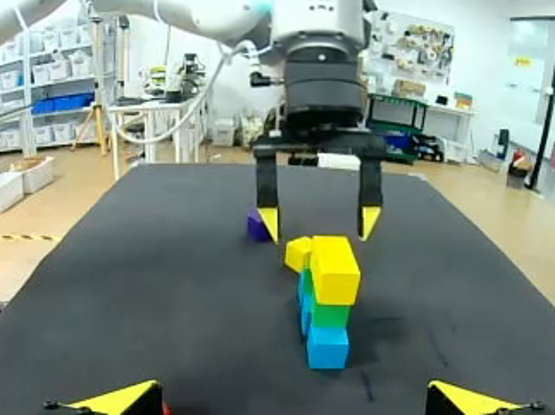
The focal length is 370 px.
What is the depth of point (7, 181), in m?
2.113
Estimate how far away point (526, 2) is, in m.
3.220
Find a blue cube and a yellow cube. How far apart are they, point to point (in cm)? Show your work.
Blue cube: pixel (328, 345), depth ≈ 28.9 cm
Yellow cube: pixel (336, 276), depth ≈ 27.2 cm
Offset in the image plane ≈ 5.7 cm
Depth offset = 28.9 − 27.2 = 1.7 cm
Straight-line distance = √(offset in the image plane² + depth offset²) = √(5.7² + 1.7²) = 5.9 cm
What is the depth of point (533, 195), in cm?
358.6
